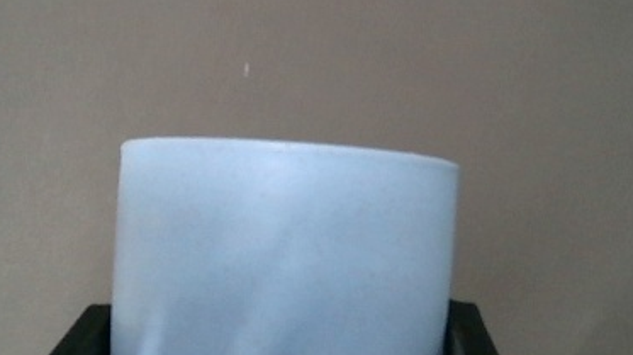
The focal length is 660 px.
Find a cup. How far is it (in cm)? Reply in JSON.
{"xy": [282, 267], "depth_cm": 10.9}
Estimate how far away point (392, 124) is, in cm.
50.2
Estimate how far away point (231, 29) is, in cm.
48.9
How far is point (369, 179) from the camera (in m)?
0.112
